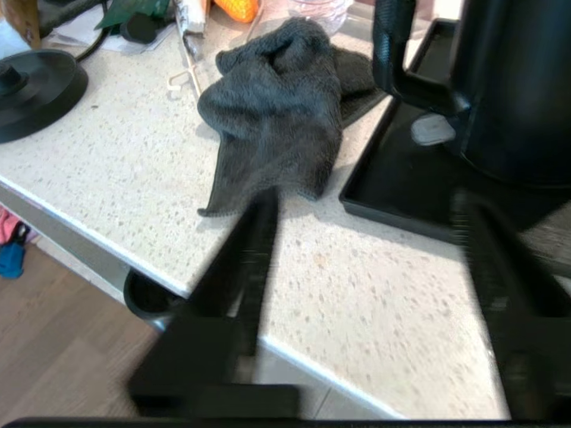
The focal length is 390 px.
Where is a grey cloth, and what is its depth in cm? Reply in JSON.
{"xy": [296, 90], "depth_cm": 30.3}
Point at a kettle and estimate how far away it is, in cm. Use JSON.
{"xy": [563, 63], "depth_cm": 19.6}
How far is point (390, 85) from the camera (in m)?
0.235
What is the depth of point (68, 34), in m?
0.472
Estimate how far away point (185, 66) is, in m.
0.410
